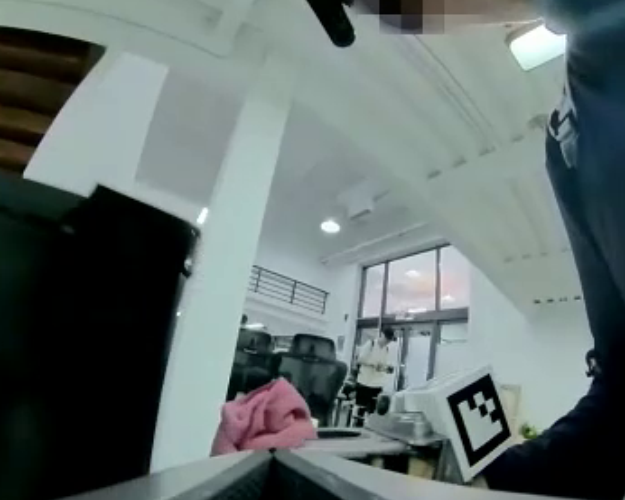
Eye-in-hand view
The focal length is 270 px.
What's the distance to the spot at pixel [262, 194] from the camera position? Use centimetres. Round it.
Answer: roughly 120cm
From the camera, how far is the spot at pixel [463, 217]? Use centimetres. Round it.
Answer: roughly 260cm
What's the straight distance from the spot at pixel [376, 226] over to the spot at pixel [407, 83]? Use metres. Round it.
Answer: roughly 5.31m
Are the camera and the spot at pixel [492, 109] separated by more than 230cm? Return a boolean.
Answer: false
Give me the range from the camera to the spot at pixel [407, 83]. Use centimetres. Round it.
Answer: roughly 171cm
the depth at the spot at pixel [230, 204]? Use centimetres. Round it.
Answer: roughly 109cm
